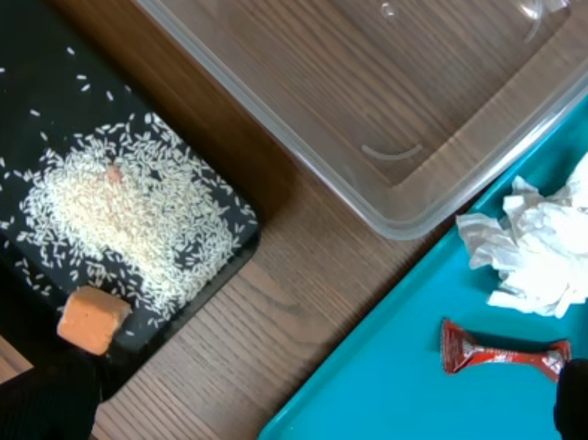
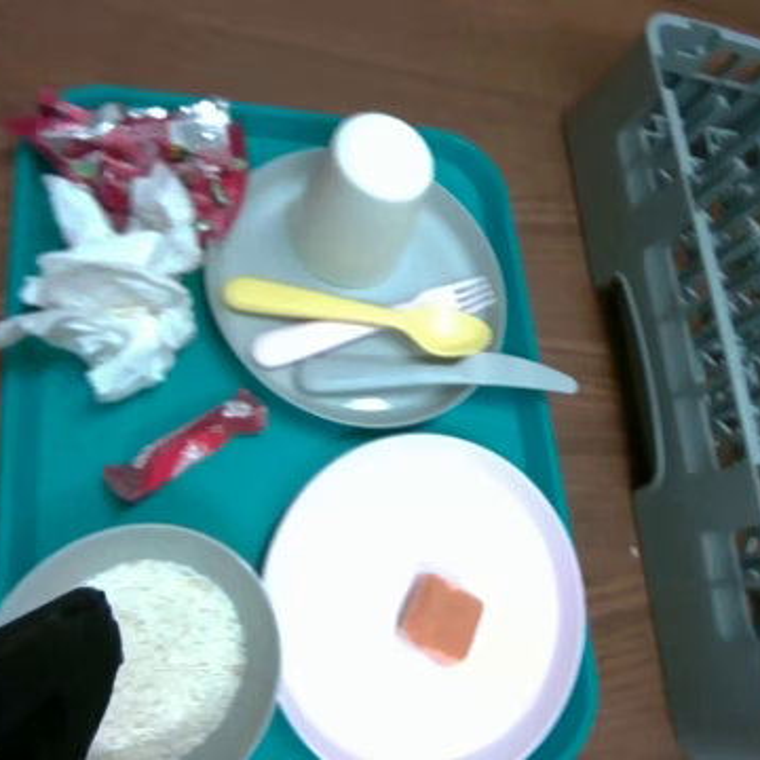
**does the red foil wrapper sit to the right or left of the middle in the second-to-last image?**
right

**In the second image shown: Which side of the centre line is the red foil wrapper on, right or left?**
left

